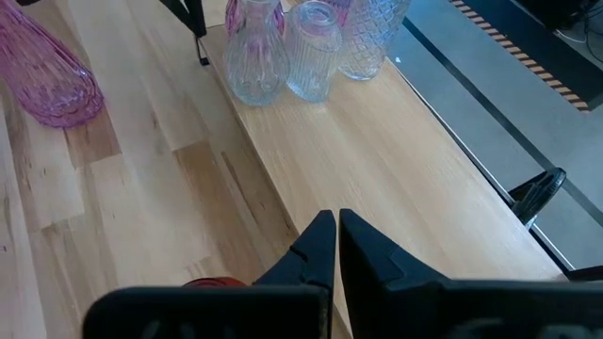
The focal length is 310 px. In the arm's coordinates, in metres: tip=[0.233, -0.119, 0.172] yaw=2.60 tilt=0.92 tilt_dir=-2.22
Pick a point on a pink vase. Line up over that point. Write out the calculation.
Pink vase: pixel (51, 83)
Going straight down, the gripper lands at: (291, 301)
Offset right in the image ≈ -0.233 m
Offset up in the image ≈ 0.175 m
Image right, in the arm's axes = (cos(yaw), sin(yaw)) = (cos(2.60), sin(2.60)) = (-0.857, 0.516)
Image up, in the arm's axes = (-sin(yaw), cos(yaw)) = (-0.516, -0.857)
Move = offset right * image right + offset up * image up = -0.233 * (-0.857, 0.516) + 0.175 * (-0.516, -0.857) = (0.109, -0.270) m
Target = tip + move = (0.233, -0.119) + (0.109, -0.270) = (0.342, -0.389) m
Length of the move = sqrt(0.109^2 + (-0.270)^2) = 0.291 m
Lined up before moving (within 0.02 m)? 0.291 >= 0.02, so no
